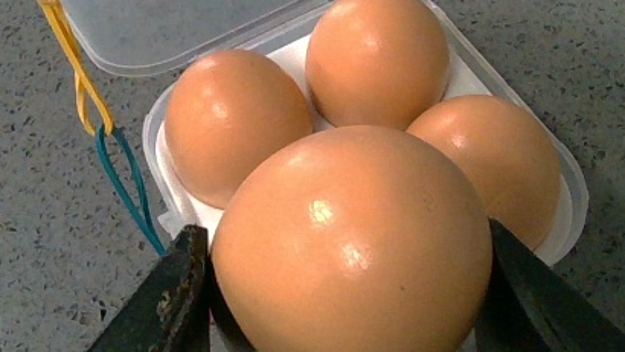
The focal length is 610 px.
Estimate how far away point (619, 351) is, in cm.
7.0
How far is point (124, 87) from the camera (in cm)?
23.7
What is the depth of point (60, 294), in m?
0.194
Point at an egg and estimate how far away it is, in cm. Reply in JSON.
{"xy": [352, 250], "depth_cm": 7.8}
